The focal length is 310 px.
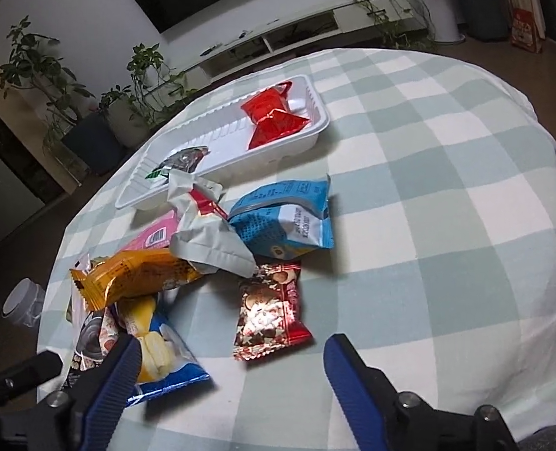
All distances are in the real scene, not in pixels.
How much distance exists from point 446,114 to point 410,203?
0.14m

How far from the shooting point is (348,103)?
14.32 inches

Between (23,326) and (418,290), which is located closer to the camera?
(418,290)

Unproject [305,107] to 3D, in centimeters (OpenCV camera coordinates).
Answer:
(4.0, -15.8, 39.1)

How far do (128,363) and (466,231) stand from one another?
0.20 meters

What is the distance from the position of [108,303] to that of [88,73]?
279.5 cm

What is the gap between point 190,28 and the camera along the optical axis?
6.201 feet

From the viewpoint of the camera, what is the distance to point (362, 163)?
0.875 ft

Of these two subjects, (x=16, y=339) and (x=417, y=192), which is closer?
(x=417, y=192)

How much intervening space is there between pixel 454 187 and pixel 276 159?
18.1 cm

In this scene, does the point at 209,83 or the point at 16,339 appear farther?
the point at 209,83

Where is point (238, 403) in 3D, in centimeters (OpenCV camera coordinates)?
(-1.9, 9.7, 14.6)

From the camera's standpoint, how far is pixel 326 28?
5.816 ft

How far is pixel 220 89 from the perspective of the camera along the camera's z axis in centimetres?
61.2

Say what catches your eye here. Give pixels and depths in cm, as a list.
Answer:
- small red chocolate pack (270, 309): 17.4 cm
- blue bag (285, 217): 18.7 cm
- crumpled white bag (210, 237): 17.1 cm
- orange bag (135, 279): 18.5 cm

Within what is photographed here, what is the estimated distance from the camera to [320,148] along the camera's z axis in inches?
12.21

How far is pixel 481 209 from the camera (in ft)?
0.57

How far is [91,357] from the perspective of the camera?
0.17 m
